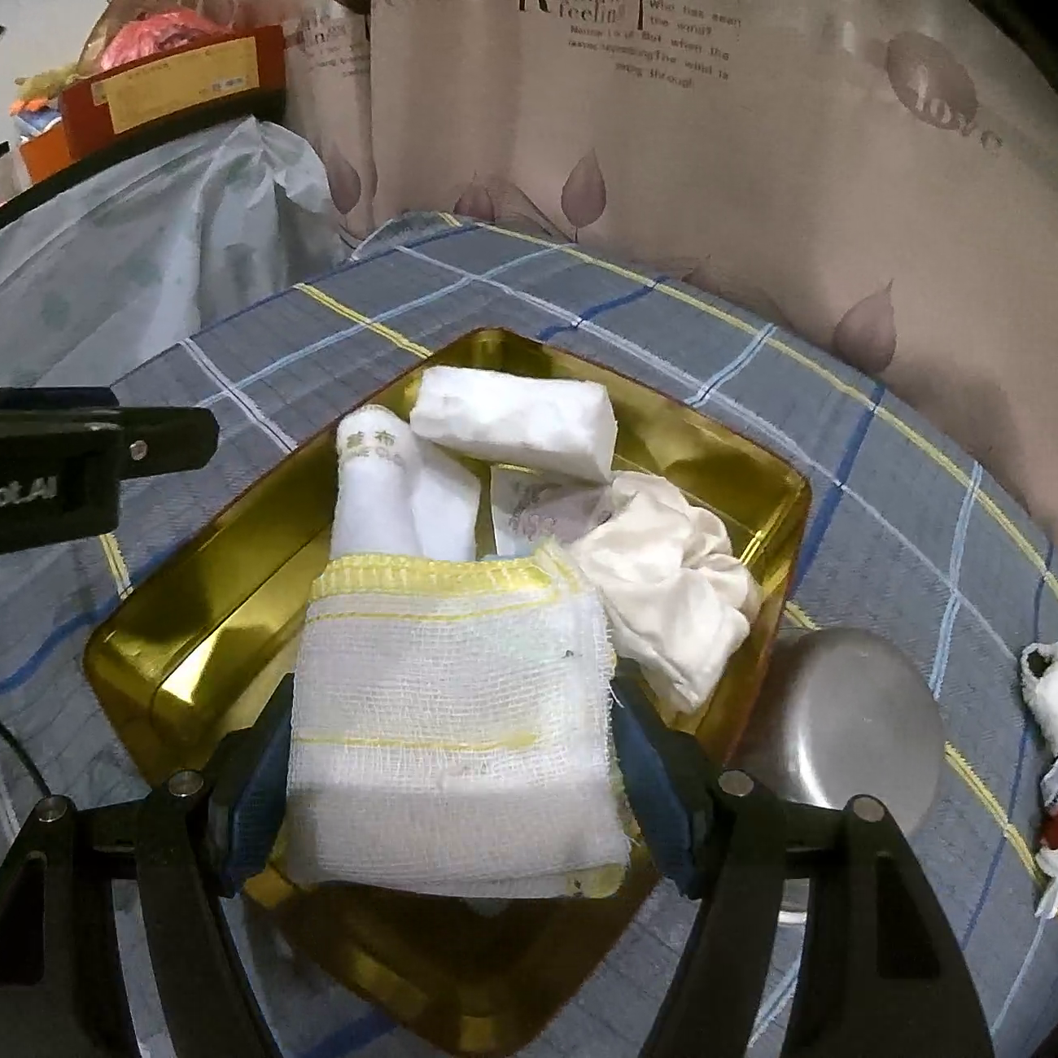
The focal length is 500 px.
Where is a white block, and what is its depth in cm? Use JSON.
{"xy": [515, 424], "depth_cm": 16.4}
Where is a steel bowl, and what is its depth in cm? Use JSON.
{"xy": [845, 725], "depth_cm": 12.0}
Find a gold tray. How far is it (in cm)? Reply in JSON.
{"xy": [194, 627], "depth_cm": 17.5}
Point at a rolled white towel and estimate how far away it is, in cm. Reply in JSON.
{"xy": [377, 497], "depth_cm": 16.6}
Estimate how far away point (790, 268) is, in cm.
27.8
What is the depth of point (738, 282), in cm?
32.4
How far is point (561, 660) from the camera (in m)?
0.10
